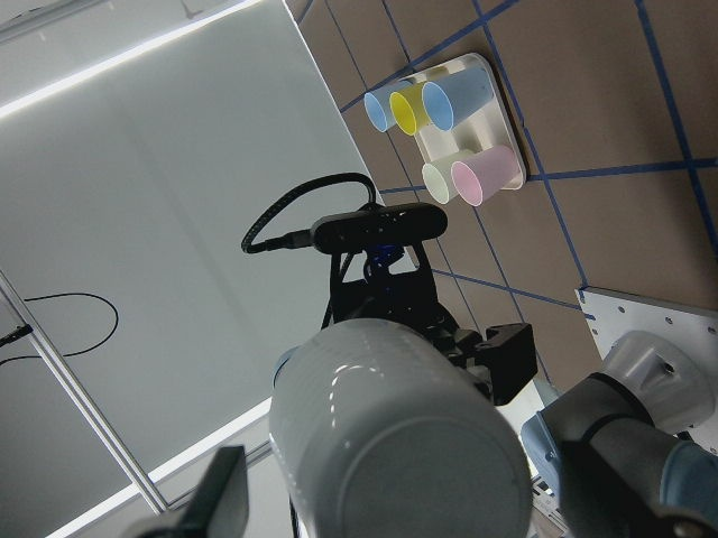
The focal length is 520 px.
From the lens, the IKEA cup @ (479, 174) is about 77.0 cm away.
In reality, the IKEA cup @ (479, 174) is 6.5 cm wide.
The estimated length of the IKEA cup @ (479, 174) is 10.4 cm.
